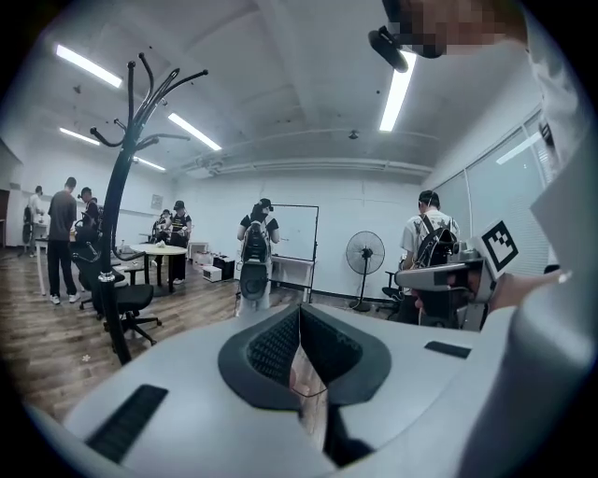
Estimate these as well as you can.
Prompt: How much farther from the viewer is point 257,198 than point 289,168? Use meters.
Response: roughly 0.49 meters

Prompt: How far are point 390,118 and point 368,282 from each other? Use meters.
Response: roughly 2.90 meters

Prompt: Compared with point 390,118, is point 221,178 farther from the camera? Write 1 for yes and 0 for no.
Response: 1

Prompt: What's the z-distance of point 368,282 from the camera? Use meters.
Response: roughly 2.71 meters

